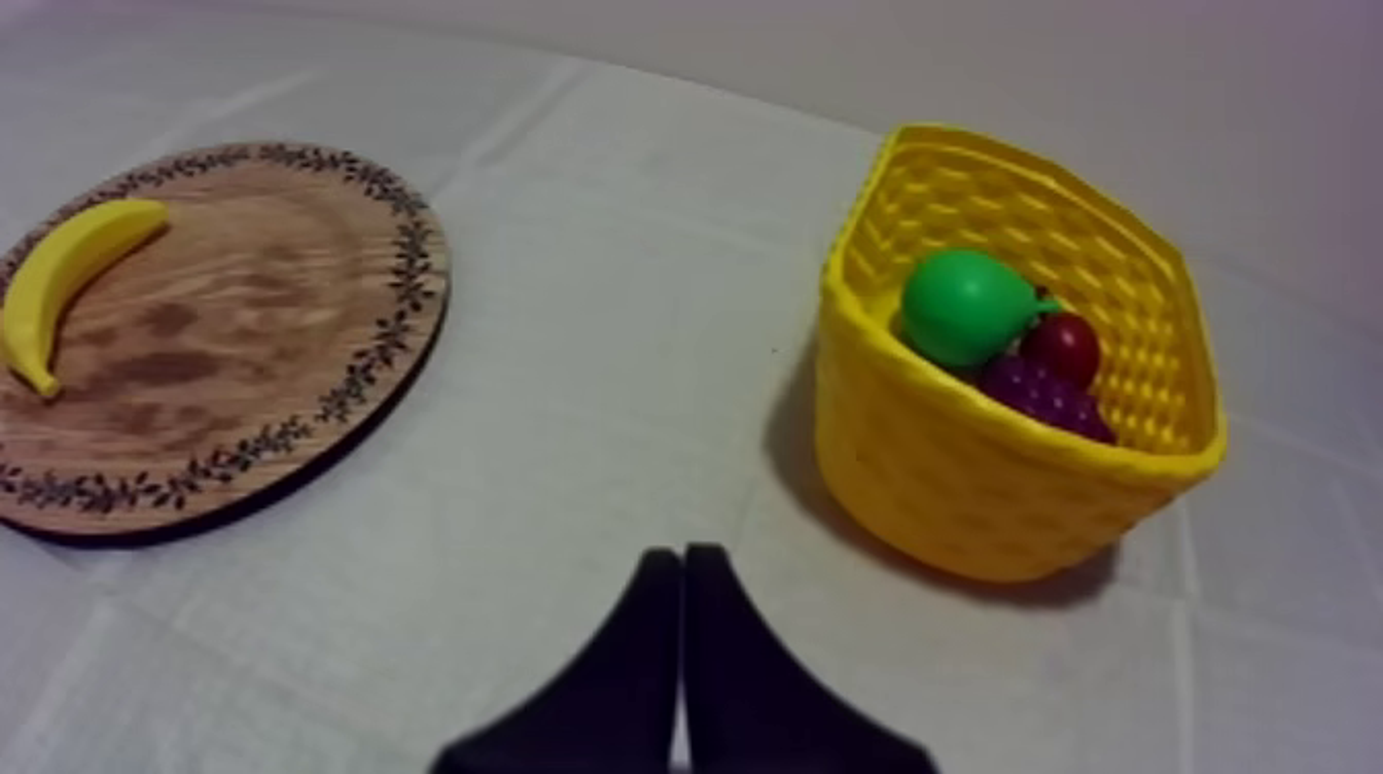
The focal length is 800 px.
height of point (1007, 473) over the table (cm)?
8.1
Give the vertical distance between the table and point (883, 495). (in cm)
3.5
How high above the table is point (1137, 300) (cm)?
6.5
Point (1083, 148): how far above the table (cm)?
4.4
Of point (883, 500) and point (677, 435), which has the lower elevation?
point (677, 435)
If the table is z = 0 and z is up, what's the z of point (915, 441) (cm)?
7.4
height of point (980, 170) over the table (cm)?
8.9
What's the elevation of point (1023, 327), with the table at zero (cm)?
3.6
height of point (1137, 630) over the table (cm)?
0.0
